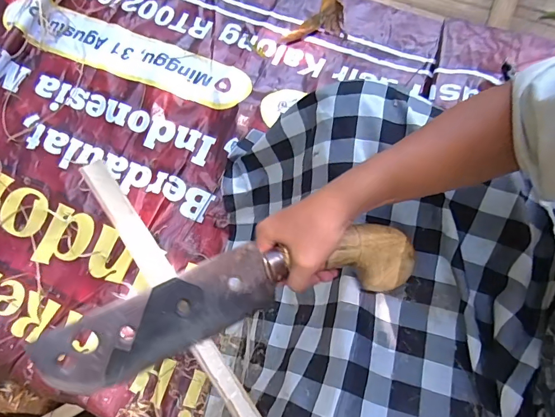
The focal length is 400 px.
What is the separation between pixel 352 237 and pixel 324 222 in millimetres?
58

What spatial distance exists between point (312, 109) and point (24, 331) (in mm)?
556

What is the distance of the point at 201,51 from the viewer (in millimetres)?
756

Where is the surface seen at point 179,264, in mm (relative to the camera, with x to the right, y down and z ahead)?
(-155, 89, 621)

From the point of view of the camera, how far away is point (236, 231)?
2.095ft

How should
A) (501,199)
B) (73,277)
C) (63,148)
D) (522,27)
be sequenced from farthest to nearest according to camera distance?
(522,27) → (63,148) → (73,277) → (501,199)

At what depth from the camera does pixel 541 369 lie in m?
0.369

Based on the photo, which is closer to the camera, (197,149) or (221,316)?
(221,316)

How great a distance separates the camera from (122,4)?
795 mm

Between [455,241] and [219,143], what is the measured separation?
42.0cm

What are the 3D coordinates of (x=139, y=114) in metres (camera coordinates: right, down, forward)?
(-0.249, -0.170, 0.705)

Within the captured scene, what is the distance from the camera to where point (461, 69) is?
703 millimetres

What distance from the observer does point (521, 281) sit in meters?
0.416

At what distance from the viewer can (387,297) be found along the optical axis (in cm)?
46.3

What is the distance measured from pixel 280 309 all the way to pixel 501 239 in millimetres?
277

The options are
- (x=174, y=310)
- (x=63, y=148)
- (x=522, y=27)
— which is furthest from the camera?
(x=522, y=27)

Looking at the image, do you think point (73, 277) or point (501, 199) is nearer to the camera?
point (501, 199)

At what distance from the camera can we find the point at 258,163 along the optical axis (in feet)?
2.005

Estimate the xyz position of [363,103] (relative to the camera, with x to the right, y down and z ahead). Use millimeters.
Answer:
(105, -128, 490)

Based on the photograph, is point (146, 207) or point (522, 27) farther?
point (522, 27)

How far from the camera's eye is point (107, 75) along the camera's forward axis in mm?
731

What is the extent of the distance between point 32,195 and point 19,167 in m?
0.061

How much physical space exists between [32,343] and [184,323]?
397mm
